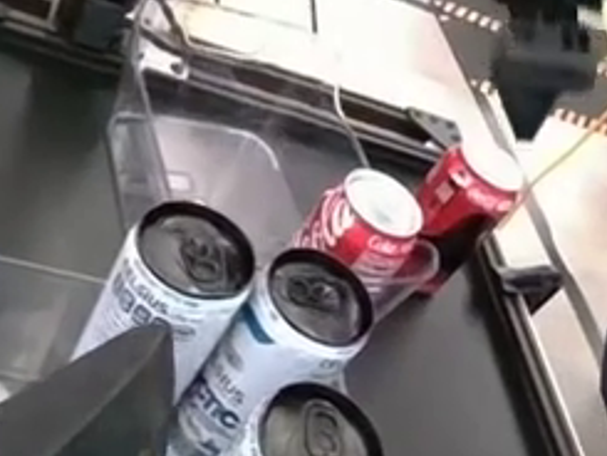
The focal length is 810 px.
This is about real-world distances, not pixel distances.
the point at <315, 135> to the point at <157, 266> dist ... 0.415 meters
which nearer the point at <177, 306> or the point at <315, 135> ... the point at <177, 306>
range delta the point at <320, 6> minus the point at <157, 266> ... 2.564 meters
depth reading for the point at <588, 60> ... 0.436 meters
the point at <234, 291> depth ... 0.338 meters
